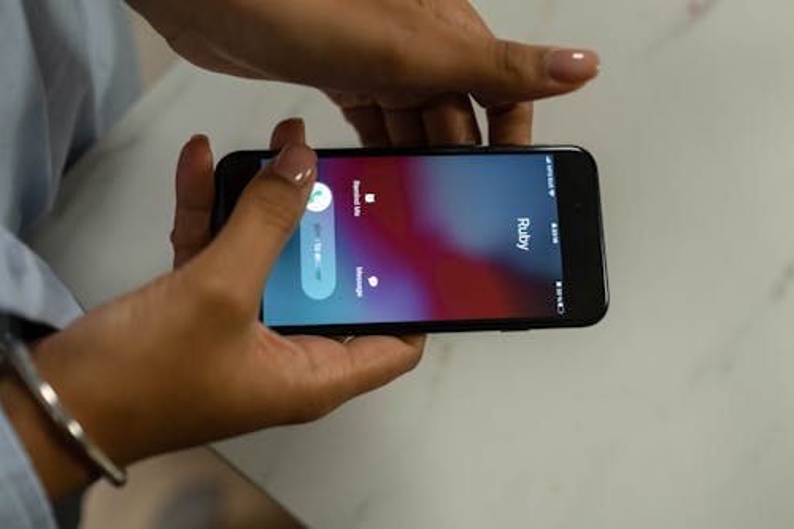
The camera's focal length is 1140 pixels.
If you stretched a string from the black smartphone near (435, 242) straight to the point at (356, 250), how long would it be (cm)? A rough figure will do. Tell me briefly.
=> Estimated: 3 cm.
Let me know the depth of the black smartphone near (435, 242). I need it in cm. A rough figure will do. Tell me briefly.
=> Somewhere near 40 cm.
I'm wondering how far the point at (192, 200) is from the point at (459, 164). I need it in cm. A rough figure will do. Tell me briefly.
=> Looks like 10 cm.
